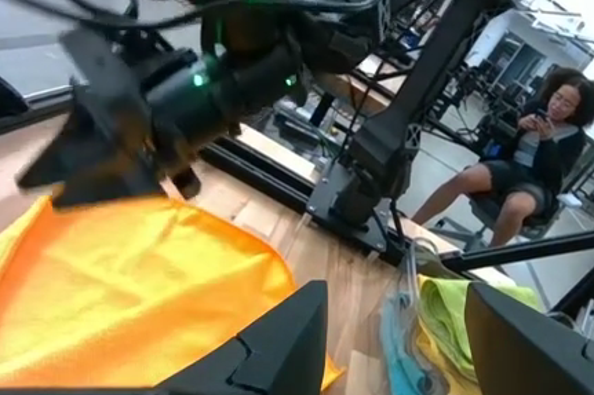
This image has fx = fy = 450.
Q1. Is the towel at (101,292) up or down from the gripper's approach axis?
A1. It's down.

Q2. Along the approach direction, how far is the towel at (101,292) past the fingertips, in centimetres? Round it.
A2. The towel at (101,292) is 21 cm ahead.

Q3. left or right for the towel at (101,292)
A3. Easy: left.

